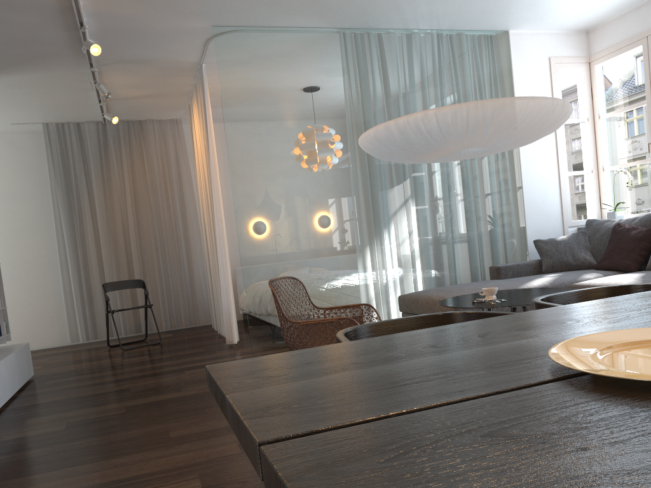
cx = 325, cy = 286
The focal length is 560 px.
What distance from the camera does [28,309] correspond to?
7185 mm

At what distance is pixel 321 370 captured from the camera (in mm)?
980

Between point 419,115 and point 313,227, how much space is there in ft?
5.65

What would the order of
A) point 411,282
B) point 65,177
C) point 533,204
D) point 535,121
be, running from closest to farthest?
point 535,121 → point 411,282 → point 533,204 → point 65,177

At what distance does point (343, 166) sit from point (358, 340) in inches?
154

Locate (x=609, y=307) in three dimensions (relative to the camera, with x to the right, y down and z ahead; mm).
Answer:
(658, 50, 1301)

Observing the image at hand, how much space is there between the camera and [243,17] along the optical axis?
449 centimetres

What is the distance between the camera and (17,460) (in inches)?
111

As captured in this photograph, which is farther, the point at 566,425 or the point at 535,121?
the point at 535,121

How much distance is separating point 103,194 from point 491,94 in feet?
15.6

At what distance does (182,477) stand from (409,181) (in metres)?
3.60

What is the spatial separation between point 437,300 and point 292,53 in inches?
96.0

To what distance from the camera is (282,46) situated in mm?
4769

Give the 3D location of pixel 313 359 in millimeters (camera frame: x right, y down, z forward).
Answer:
(-23, 141, 1085)

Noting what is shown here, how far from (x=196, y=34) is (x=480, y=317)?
4158mm

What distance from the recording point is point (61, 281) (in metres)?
6.99

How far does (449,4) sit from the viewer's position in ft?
15.4

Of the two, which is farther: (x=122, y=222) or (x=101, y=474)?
(x=122, y=222)

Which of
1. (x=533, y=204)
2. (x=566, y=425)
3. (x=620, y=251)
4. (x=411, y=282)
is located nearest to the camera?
(x=566, y=425)

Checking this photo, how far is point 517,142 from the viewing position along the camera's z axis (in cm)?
381

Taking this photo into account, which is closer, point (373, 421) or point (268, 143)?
point (373, 421)

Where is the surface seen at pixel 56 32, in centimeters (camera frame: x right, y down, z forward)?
(-209, -198, 438)

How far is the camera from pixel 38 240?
7.20 meters
